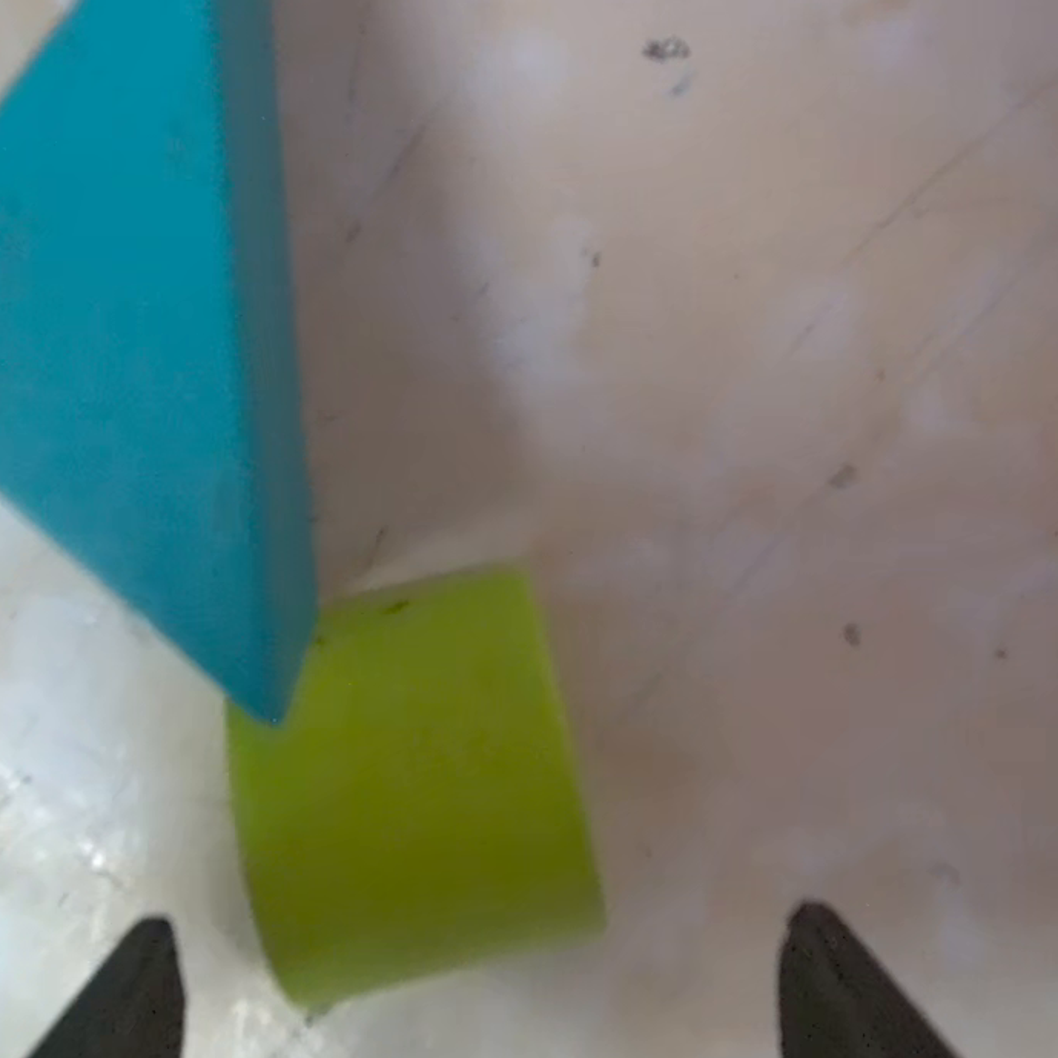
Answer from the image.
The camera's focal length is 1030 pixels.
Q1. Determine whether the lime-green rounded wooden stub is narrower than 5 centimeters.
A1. yes

